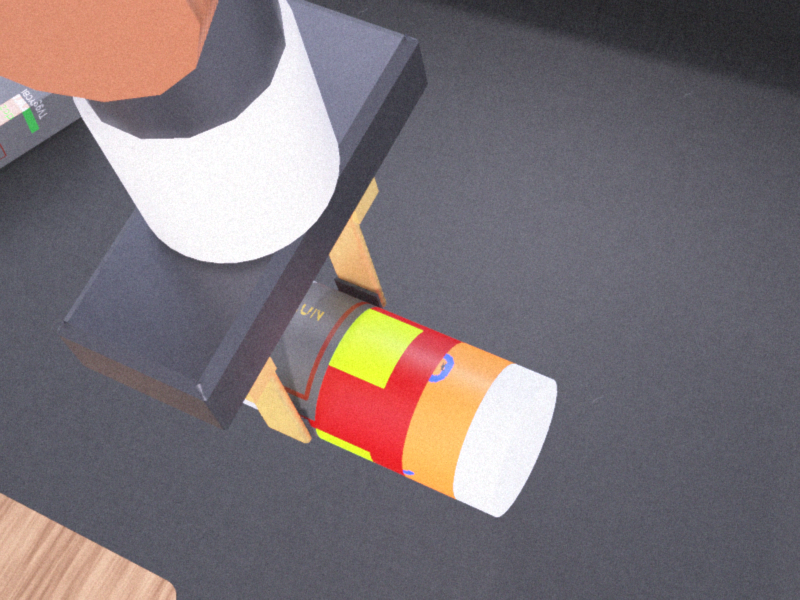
[INFO] the point at (221, 325) vs the bottle at (414, 398) nearer: the point at (221, 325)
[INFO] distance from camera to the point at (22, 146): 874 mm
[INFO] the point at (70, 411) z-depth: 807 mm
[INFO] the point at (719, 91) distance from viewpoint: 886 mm
